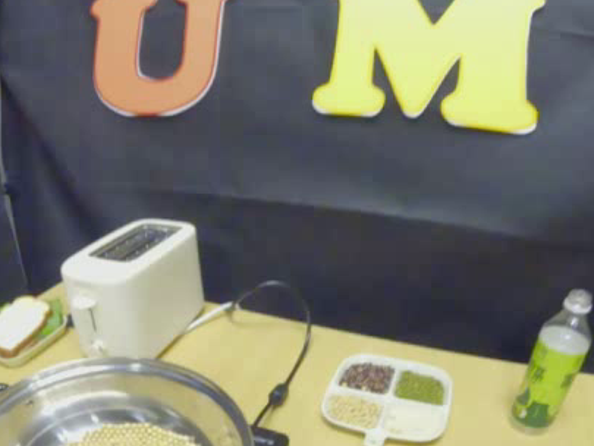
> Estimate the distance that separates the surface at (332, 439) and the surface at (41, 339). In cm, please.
Approximately 45.9 cm.
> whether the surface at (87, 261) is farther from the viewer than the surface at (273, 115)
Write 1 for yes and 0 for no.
0
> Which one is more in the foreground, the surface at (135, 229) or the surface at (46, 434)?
The surface at (46, 434).
